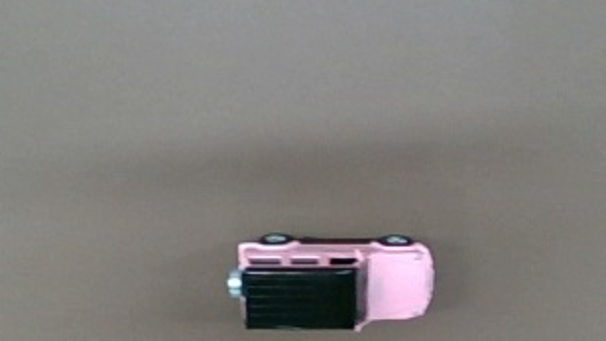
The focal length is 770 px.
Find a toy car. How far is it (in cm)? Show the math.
Position in the image: (294, 282)
Endpoints: (229, 280), (431, 283)
Span in the image = √((431 - 229)² + (283 - 280)²) = 202 px
True span ≈ 13.0 cm
Distance = focal length · true span / span in the image = 770 · 13.0 / 202 = 49.6 cm
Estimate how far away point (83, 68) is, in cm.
48.2
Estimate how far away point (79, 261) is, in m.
0.528
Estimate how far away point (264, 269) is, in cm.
47.2
